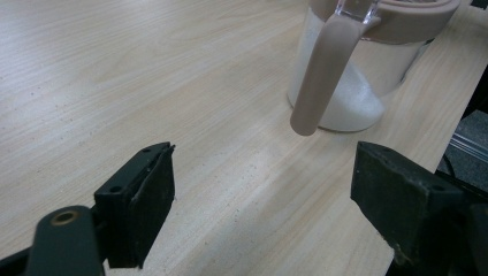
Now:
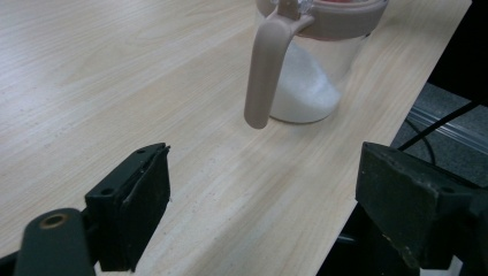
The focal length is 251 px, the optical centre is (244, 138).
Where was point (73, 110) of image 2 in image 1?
[107, 108]
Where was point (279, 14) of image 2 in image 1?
[344, 13]
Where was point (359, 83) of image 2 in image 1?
[401, 93]
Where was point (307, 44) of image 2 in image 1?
[366, 47]
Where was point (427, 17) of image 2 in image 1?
[466, 28]
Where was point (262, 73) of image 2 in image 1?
[322, 75]
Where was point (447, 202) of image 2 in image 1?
on the gripper
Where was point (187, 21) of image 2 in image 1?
[219, 24]
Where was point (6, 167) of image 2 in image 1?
[41, 163]
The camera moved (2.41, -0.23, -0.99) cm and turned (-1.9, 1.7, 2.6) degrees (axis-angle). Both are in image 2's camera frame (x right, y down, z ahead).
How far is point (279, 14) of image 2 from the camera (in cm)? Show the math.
In image 1: (344, 13)
Lens distortion: small
Without the rotation = (344, 13) rotated by (1.9, -1.7, -2.6) degrees = (331, 0)
Shift in x = 331 − 279 = 52 px
Pixels from centre = 331 − 244 = 87 px
Depth = (focal length × move right − pixels from centre × move ahead) ÷ shift = (251 × 2.41 − 87 × (-0.99)) ÷ 52 = (604.91 − (-86.13)) ÷ 52 = 691.04 ÷ 52 = 13.3 cm
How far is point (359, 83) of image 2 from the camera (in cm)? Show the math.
In image 1: (401, 93)
Lens distortion: small
Without the rotation = (401, 93) rotated by (1.9, -1.7, -2.6) degrees = (390, 78)
Shift in x = 390 − 359 = 31 px
Pixels from centre = 390 − 244 = 146 px
Depth = (focal length × move right − pixels from centre × move ahead) ÷ shift = (251 × 2.41 − 146 × (-0.99)) ÷ 31 = (604.91 − (-144.54)) ÷ 31 = 749.45 ÷ 31 = 24.2 cm
